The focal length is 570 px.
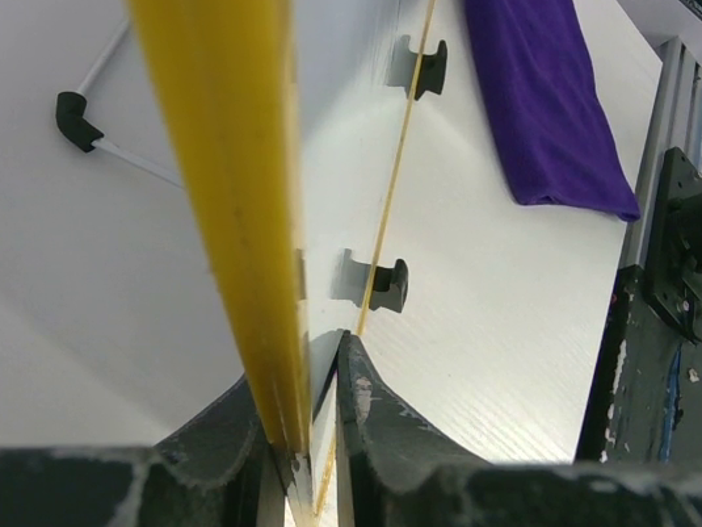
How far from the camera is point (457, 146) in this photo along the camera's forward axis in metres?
0.371

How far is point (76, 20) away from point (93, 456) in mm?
262

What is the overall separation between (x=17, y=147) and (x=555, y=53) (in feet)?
1.321

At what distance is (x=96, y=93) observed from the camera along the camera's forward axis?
0.776ft

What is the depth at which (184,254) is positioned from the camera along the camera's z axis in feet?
0.783

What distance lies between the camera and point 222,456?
0.070 m

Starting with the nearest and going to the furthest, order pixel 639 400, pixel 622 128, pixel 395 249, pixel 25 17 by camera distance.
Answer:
1. pixel 25 17
2. pixel 395 249
3. pixel 639 400
4. pixel 622 128

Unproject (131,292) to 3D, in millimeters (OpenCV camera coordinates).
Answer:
(-88, 12, 220)

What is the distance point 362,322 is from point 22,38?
7.59 inches

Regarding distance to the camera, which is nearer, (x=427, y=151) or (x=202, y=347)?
(x=202, y=347)

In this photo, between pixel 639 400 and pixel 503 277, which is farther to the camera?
pixel 639 400

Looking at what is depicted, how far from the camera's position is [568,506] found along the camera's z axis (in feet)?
0.106

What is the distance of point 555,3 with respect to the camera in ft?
1.610

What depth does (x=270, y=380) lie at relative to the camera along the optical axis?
2.90 inches

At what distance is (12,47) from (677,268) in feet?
1.596

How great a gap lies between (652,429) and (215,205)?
0.435 metres

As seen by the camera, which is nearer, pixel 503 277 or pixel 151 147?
pixel 151 147

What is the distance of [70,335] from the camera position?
20.2 centimetres

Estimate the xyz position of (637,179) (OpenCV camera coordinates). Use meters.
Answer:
(0.252, -0.074, 0.516)

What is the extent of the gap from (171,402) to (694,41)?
2.377ft

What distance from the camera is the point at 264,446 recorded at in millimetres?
76

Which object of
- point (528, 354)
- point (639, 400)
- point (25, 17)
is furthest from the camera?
point (639, 400)

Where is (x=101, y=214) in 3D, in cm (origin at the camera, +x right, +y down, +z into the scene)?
(-10.1, -2.0, 22.3)
